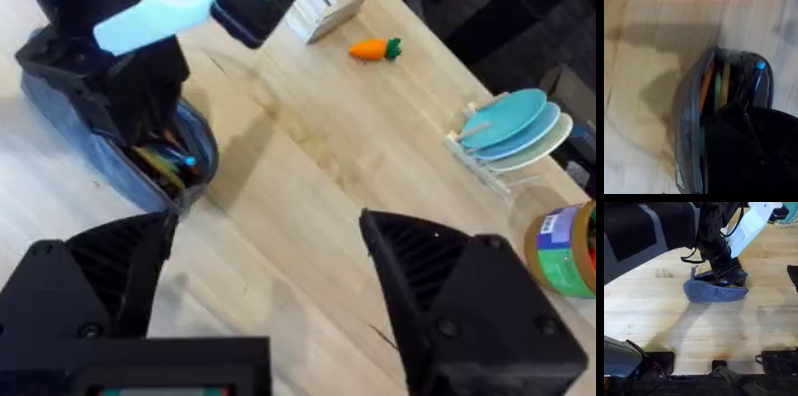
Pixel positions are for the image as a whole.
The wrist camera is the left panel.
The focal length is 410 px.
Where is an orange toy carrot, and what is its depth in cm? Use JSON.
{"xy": [374, 48], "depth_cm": 58.5}
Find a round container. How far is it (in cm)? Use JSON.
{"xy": [574, 245], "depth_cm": 52.3}
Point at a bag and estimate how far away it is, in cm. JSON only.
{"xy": [114, 161], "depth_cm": 40.7}
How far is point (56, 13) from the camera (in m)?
0.249
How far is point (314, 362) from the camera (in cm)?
47.5
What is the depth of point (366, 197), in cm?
54.7
